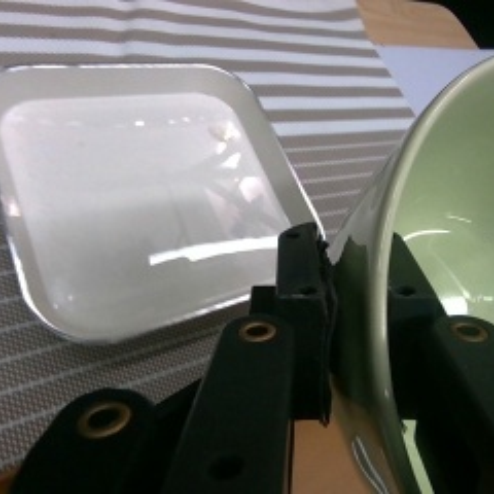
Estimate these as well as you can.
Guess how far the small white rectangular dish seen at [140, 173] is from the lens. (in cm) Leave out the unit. 24.5
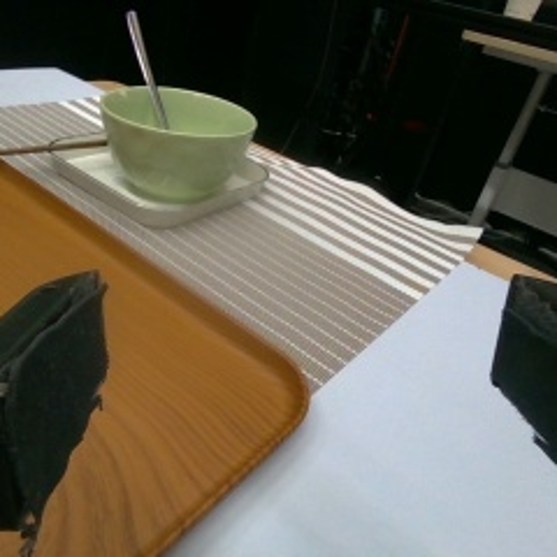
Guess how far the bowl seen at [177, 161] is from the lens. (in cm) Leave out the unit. 36.1
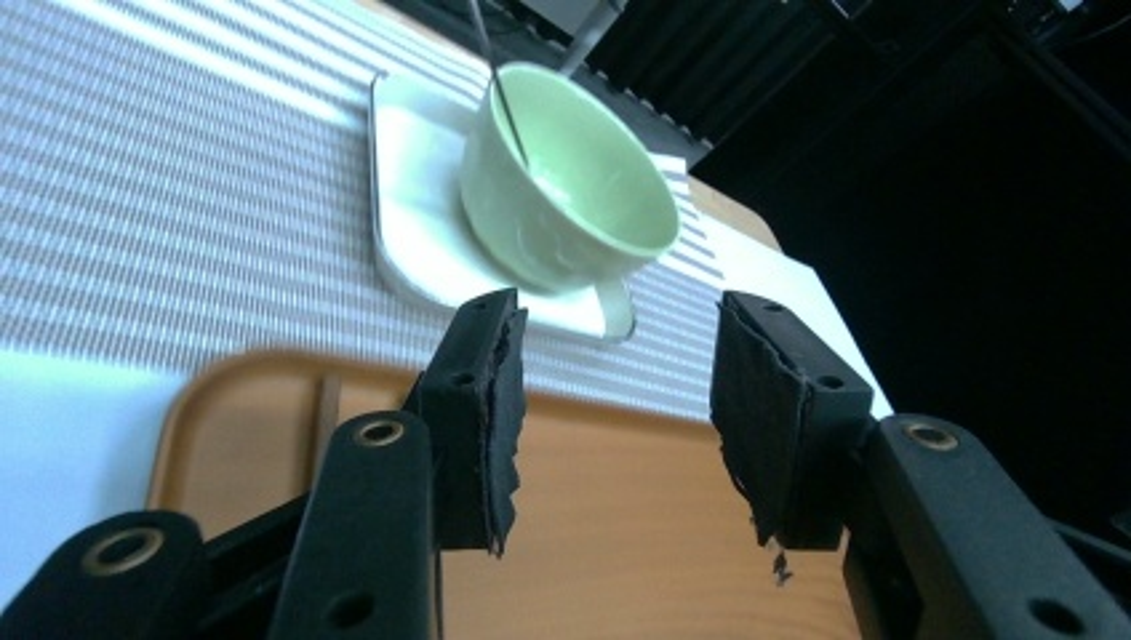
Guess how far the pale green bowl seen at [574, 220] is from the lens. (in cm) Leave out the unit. 24.1
